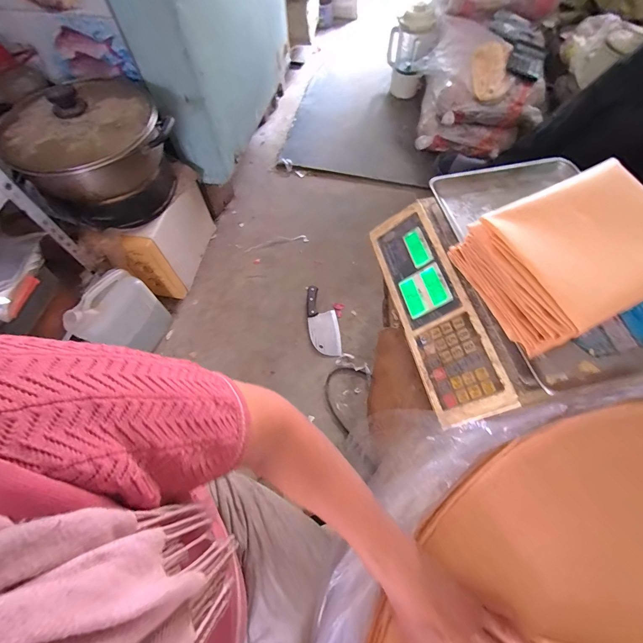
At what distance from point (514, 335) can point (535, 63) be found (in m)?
1.27

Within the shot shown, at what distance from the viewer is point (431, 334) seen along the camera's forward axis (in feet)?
1.44

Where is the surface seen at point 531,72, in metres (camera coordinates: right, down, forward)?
(0.718, -0.853, 1.107)

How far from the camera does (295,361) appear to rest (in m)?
0.96

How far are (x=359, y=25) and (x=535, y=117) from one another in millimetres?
1356

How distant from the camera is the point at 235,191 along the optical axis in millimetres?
1260

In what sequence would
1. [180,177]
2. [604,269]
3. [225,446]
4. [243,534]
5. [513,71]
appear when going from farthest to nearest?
[513,71] > [180,177] > [243,534] > [604,269] > [225,446]

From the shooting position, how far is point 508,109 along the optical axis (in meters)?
1.15

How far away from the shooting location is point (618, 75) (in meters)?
0.67

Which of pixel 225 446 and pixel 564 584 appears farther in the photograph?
pixel 564 584

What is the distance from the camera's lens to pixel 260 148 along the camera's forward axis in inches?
54.52

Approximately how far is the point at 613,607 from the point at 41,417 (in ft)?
1.75

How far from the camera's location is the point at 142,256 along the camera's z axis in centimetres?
85.9

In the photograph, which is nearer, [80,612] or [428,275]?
[80,612]

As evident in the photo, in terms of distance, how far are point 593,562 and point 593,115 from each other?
0.88 m

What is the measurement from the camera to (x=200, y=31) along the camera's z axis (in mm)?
742

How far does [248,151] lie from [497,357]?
1342 mm

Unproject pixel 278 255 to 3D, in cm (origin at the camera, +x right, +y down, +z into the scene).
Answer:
(-15.3, -23.7, 116.3)

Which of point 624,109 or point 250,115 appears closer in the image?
point 624,109

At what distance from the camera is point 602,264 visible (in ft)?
1.06

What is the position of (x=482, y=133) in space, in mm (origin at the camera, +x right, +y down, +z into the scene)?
(600, -704, 1207)

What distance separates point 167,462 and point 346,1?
2571 millimetres

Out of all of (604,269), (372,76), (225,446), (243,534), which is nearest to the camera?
(225,446)
